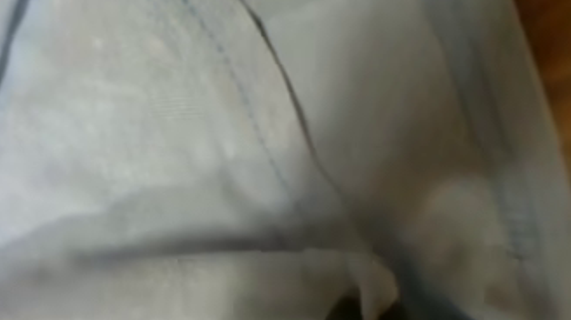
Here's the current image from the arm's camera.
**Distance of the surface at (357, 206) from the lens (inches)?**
Estimated at 4.6 inches.

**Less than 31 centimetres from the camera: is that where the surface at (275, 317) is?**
yep

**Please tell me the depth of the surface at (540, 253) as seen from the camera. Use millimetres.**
Close to 110 millimetres.

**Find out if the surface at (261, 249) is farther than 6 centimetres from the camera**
yep

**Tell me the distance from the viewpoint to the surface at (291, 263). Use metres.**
Estimated at 0.127 metres.

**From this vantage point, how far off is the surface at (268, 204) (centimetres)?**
Roughly 12.4 centimetres from the viewpoint.

